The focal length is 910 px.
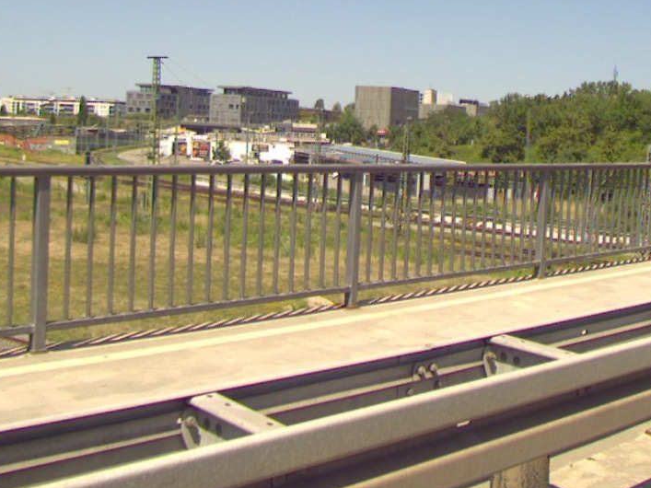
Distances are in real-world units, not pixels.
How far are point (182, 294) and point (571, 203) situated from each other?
138 feet

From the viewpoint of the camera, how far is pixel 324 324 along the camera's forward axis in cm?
4381

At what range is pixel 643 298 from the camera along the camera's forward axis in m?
7.38

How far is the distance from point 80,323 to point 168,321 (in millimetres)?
3876

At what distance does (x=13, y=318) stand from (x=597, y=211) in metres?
37.7

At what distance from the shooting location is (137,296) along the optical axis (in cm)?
4773

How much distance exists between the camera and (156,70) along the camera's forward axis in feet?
246

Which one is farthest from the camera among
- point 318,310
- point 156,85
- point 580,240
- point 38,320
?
point 156,85

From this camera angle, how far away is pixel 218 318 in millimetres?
43343

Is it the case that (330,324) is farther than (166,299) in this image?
No

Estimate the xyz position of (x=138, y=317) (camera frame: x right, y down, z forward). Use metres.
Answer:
(-8.70, 3.25, 43.04)

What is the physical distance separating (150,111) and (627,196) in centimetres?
6949

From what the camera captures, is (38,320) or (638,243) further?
(38,320)

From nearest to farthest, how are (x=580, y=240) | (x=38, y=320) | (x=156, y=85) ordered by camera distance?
(x=580, y=240)
(x=38, y=320)
(x=156, y=85)

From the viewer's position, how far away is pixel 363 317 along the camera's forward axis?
4578 cm

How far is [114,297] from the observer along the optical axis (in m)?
46.9

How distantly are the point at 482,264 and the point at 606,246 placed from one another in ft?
6.67

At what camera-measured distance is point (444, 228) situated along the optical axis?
23.3ft

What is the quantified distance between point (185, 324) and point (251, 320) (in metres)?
3.34

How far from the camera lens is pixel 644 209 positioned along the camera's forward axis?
936cm

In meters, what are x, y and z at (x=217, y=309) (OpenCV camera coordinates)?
(-5.33, 3.09, 45.59)

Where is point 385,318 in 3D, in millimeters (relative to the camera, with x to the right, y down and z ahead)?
(2949, 3451, 45758)

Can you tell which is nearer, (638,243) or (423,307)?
(638,243)
